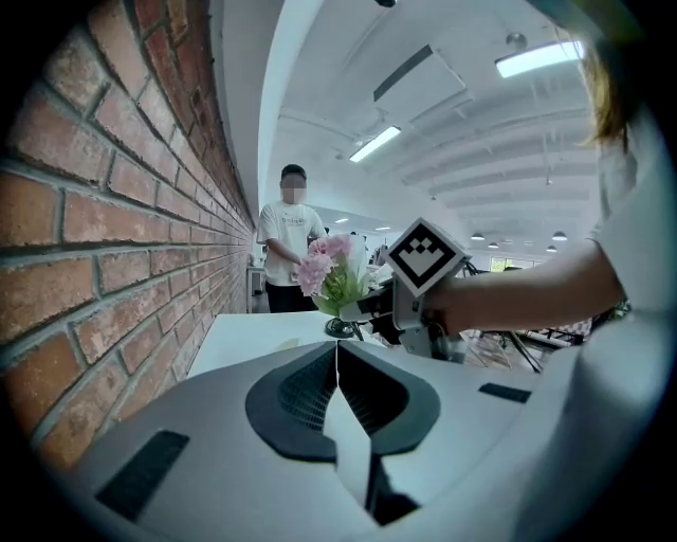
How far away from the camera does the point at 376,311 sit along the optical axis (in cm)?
19.3

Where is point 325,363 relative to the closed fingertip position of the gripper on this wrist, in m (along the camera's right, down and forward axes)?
(-0.015, 0.005, -0.022)

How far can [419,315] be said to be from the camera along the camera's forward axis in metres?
0.142

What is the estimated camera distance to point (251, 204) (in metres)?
1.195

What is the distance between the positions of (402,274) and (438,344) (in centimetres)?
8.8

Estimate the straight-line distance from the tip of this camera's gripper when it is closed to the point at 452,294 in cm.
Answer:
11.5

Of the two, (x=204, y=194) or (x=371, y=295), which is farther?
(x=204, y=194)

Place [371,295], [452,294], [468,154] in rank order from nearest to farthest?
[452,294] → [371,295] → [468,154]

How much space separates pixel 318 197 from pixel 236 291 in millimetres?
2732

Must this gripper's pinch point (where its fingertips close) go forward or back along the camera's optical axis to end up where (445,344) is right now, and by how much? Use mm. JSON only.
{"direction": "forward", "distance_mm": 34}

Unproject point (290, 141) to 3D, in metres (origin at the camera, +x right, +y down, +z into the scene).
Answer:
(-0.801, -2.157, 2.231)

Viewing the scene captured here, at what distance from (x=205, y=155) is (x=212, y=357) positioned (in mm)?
566

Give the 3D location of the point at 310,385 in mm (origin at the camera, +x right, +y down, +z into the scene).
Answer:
(-15, 64, 74)

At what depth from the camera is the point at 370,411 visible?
0.225ft

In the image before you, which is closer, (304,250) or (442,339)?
(442,339)

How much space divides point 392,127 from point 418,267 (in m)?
2.442

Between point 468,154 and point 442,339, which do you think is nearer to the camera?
point 442,339

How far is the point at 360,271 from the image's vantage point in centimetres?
26.4

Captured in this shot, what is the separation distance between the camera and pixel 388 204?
382.9 cm

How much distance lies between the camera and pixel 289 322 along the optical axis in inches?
24.85

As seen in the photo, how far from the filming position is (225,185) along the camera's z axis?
58.4 centimetres

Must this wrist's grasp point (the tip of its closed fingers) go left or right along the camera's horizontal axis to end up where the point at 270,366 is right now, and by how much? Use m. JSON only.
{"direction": "left", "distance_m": 0.041}

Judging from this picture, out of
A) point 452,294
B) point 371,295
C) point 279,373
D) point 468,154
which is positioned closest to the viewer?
point 279,373

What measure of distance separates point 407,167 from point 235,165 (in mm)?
3865

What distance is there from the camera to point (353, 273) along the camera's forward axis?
0.859 feet

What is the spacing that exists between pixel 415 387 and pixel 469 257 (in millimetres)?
135

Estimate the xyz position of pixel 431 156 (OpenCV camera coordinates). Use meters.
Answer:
(1.957, -2.348, 2.650)
